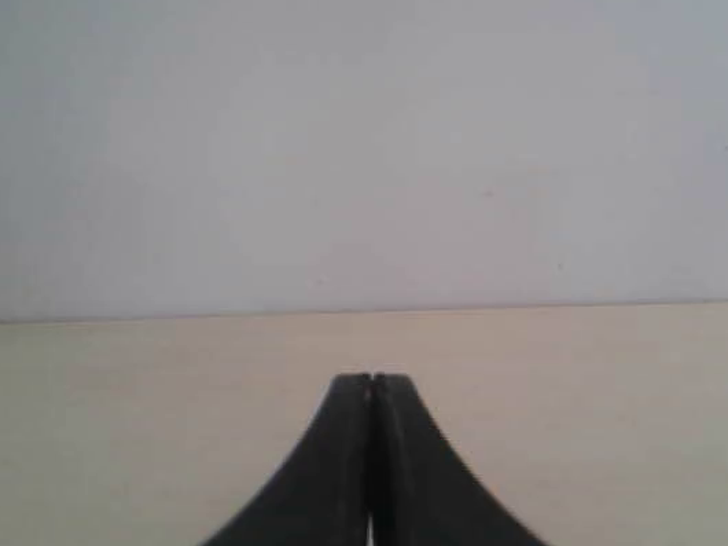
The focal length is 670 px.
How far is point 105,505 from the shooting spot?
455 mm

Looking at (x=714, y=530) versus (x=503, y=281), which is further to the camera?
(x=503, y=281)

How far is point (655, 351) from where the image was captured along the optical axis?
616 millimetres

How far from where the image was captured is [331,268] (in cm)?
69.6

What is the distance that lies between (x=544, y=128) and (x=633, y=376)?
0.237 metres

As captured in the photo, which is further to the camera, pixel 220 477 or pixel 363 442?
pixel 220 477

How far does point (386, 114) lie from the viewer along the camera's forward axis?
623mm

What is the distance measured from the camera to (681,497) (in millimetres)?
440

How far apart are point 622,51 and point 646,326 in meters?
0.260

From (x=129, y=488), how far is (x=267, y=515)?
43.7cm

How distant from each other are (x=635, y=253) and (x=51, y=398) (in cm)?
56.4

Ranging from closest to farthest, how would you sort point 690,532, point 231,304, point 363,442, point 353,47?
point 363,442 → point 690,532 → point 353,47 → point 231,304

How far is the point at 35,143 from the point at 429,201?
0.376 m

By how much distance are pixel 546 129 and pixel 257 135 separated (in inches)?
10.71

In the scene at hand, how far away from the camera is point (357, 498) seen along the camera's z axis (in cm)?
8.1

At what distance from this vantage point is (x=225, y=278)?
702mm

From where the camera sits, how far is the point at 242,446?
20.06 inches

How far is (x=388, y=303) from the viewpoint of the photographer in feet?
2.347

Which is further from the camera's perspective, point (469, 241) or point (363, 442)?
point (469, 241)

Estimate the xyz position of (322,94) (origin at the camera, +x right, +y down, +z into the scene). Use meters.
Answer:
(-0.038, -0.164, 0.614)

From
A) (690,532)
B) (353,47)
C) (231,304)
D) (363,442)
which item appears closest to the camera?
(363,442)

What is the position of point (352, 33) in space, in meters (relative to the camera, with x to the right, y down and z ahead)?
(-0.010, -0.211, 0.591)

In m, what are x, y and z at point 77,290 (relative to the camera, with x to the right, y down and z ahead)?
(-0.295, 0.018, 0.707)
